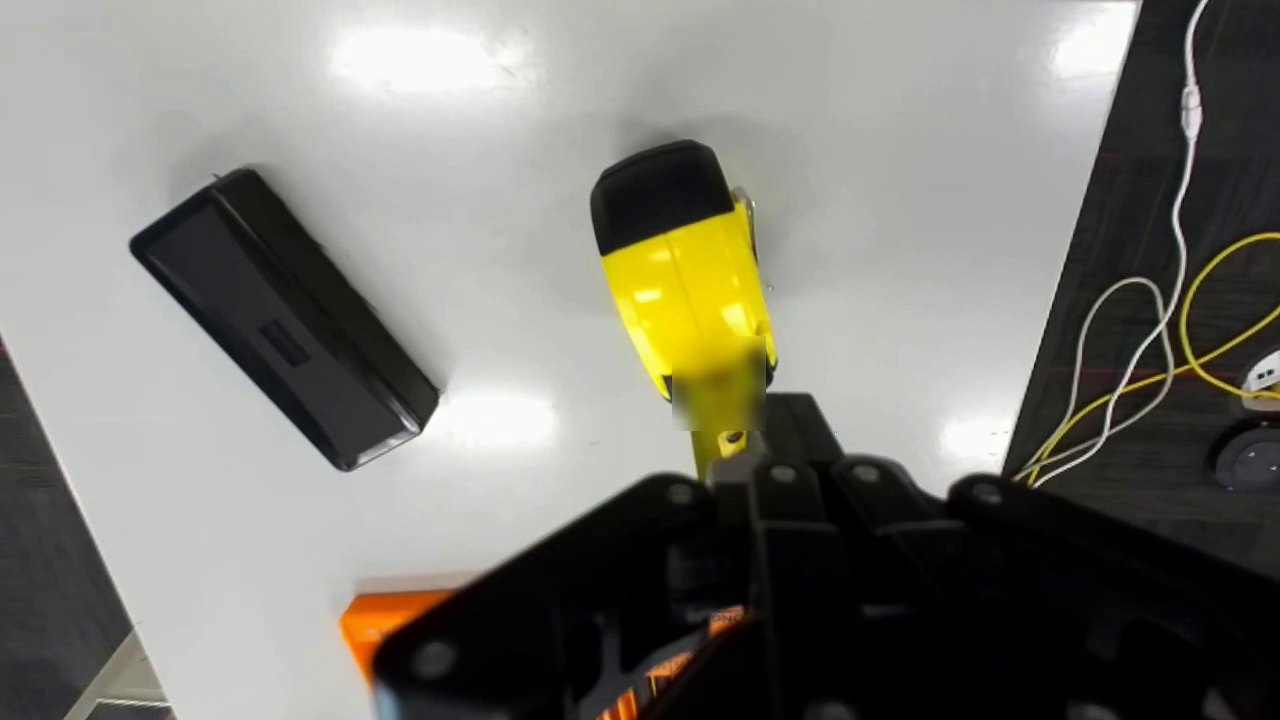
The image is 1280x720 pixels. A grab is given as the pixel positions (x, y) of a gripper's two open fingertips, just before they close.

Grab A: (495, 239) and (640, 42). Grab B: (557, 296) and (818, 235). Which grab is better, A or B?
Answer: B

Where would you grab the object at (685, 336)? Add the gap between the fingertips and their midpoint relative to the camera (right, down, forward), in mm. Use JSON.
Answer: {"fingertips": [[593, 299], [785, 234]], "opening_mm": 68, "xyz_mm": [14, -31, 246]}

